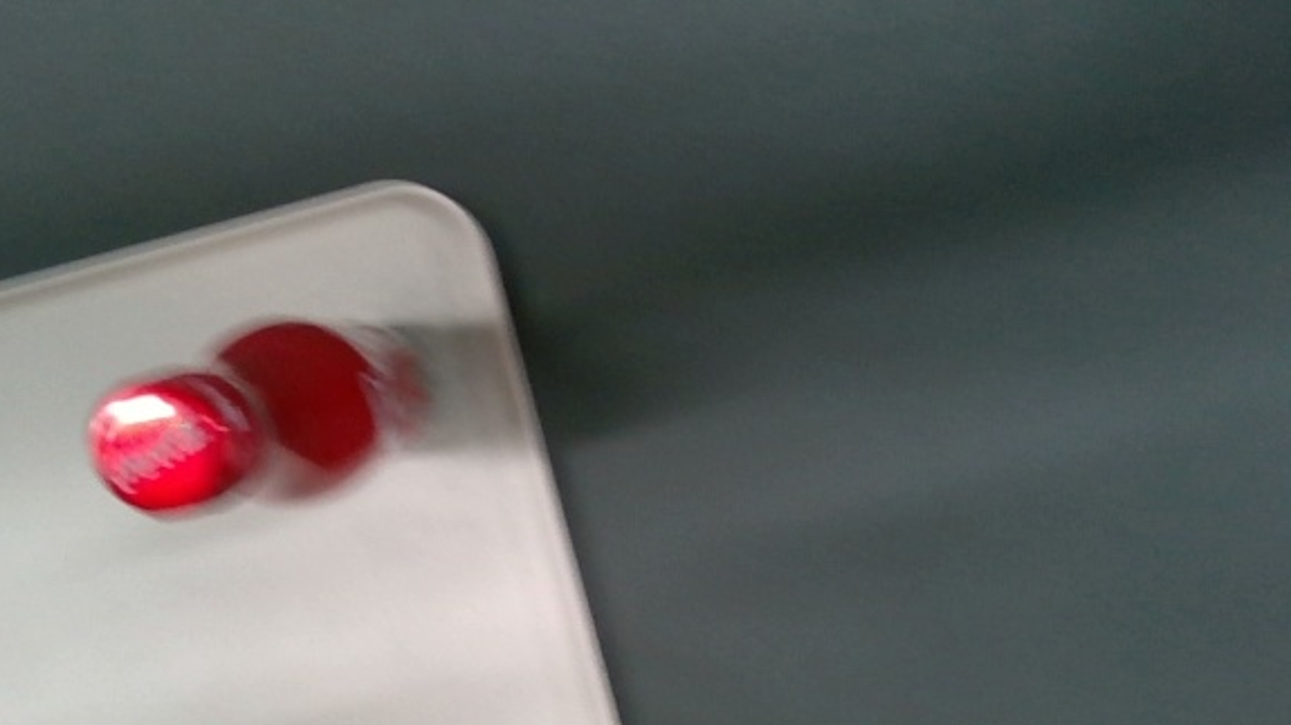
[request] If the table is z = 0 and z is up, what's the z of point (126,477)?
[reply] about 15.6 cm
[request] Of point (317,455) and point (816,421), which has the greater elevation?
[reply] point (317,455)
